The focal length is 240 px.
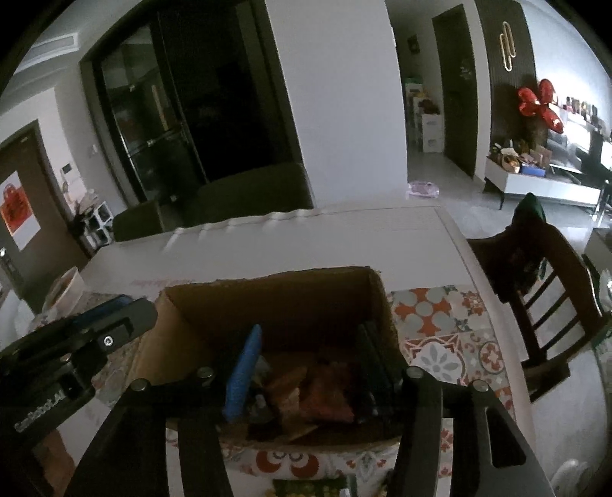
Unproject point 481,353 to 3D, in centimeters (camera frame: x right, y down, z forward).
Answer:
(23.3, 12.2, 24.1)

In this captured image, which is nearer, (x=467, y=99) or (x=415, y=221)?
(x=415, y=221)

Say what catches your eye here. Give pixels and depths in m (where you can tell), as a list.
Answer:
- open cardboard box (268, 281): 0.214 m
- red packet (325, 398)
- bowl (65, 287)
- wooden chair (543, 291)

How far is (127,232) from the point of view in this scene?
0.766 m

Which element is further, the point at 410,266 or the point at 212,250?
the point at 212,250

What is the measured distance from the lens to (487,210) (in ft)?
5.312

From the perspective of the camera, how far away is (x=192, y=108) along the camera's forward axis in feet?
3.760

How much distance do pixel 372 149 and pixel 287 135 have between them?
0.470m

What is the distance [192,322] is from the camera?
10.28 inches

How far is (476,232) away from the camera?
1450mm

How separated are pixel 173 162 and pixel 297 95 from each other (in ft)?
3.381

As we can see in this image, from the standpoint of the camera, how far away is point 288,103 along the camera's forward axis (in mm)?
1012

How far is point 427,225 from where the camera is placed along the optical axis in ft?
1.515

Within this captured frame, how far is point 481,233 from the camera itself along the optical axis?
1.422 meters

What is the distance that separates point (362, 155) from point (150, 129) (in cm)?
149.2

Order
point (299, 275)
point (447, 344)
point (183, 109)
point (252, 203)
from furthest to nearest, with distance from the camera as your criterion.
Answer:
point (183, 109)
point (252, 203)
point (447, 344)
point (299, 275)

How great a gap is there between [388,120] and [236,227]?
989mm

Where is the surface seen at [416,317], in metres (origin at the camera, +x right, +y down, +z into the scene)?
(0.155, 0.079, 0.313)
